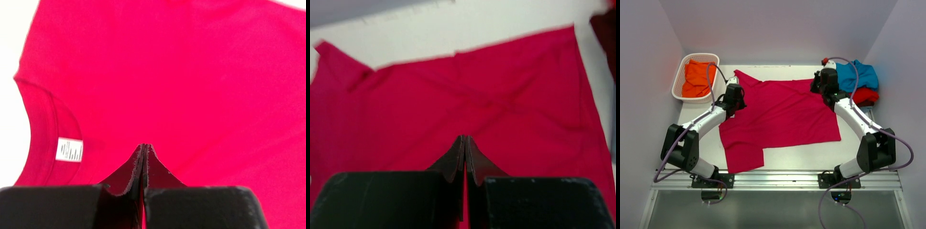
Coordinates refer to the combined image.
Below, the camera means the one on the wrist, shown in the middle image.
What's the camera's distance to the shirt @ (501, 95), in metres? The z-distance from the camera to the shirt @ (501, 95) is 0.35 metres.
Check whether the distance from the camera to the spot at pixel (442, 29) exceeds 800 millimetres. nope
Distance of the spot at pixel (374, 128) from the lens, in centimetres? The estimated depth of the spot at pixel (374, 128) from the camera is 42 centimetres.
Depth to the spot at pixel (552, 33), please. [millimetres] The camera is separated from the spot at pixel (552, 33) by 347 millimetres.
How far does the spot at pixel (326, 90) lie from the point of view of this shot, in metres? The camera sees the spot at pixel (326, 90) at a depth of 0.48 metres.
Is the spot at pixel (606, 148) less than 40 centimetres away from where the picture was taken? yep
